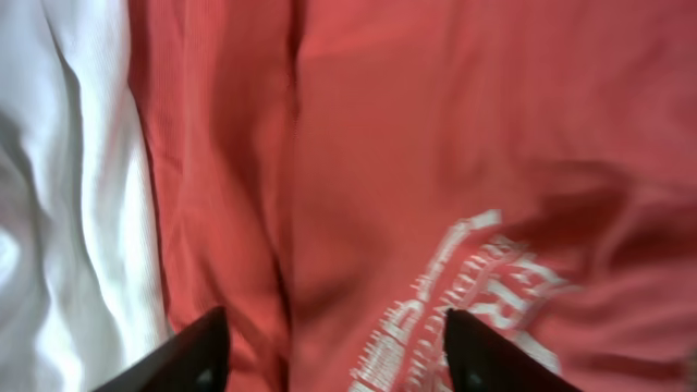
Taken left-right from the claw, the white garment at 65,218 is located 9.8 centimetres left.
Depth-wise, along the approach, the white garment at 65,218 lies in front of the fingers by 3.6 centimetres.
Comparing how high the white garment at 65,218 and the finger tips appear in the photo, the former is higher.
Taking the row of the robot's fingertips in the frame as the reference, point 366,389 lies below it.
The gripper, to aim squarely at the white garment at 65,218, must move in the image up.
